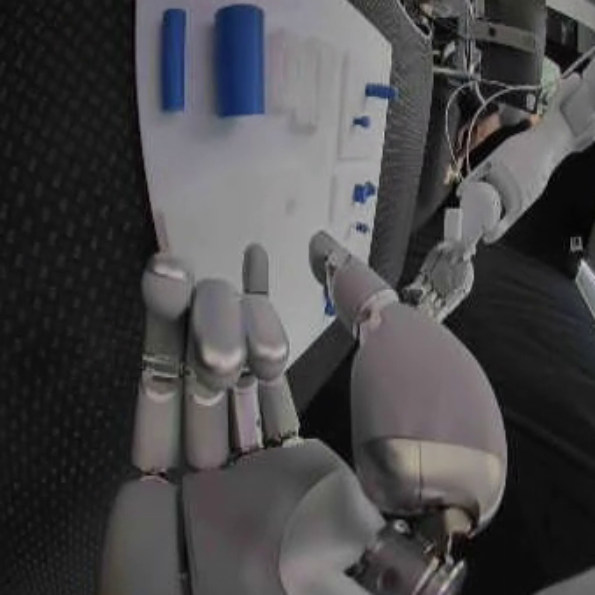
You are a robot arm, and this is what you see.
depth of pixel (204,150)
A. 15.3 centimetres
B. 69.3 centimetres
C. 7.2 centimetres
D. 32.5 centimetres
A

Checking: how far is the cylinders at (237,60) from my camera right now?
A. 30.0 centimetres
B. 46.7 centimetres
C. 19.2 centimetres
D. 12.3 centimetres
D

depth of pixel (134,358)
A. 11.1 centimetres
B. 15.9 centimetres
B

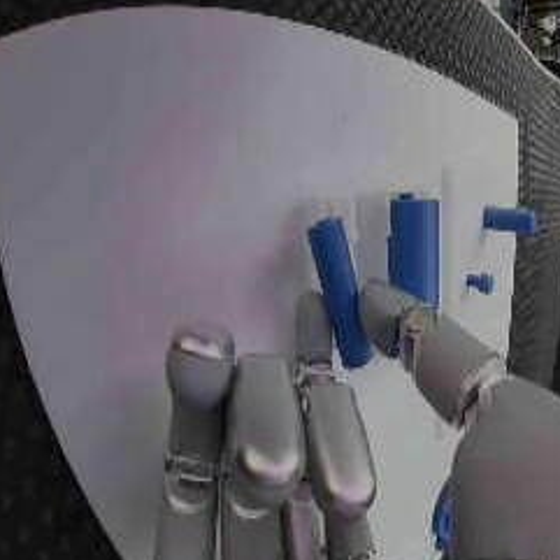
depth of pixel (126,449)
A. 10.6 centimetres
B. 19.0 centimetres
A

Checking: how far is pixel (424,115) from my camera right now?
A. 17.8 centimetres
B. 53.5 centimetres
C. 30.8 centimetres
A

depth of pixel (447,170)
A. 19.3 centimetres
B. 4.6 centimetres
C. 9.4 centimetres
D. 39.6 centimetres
A

